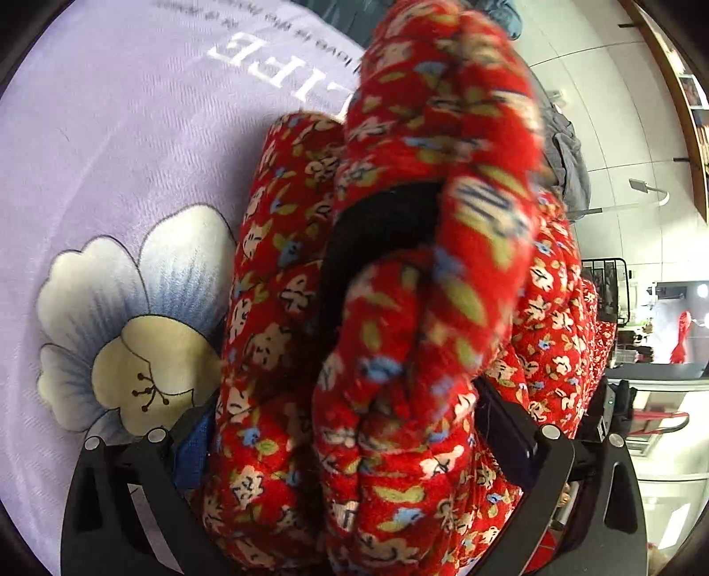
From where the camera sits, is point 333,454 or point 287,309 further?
point 287,309

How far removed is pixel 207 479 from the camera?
0.07m

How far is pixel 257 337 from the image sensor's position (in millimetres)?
78

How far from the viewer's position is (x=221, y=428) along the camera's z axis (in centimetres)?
7.3

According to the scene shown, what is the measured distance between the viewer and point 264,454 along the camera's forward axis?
0.211ft

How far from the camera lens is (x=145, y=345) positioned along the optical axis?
0.303 feet

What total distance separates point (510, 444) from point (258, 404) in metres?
0.08

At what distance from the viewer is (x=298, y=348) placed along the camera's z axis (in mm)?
77

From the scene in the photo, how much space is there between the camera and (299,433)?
2.67 inches

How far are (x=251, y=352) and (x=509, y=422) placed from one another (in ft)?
0.28

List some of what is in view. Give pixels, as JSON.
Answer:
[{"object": "lilac flower-print sheet", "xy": [111, 155]}, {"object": "red floral garment", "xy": [399, 310]}]

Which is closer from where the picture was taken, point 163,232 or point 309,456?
point 309,456

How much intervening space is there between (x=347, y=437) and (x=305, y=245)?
6.1cm

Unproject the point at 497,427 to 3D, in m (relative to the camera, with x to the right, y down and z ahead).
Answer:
(0.050, 0.046, 0.075)

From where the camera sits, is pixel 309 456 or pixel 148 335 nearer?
pixel 309 456

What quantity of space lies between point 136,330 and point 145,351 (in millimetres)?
10

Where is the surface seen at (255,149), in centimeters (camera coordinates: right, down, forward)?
(-5.9, -8.7, 14.0)

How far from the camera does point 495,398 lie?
0.08m
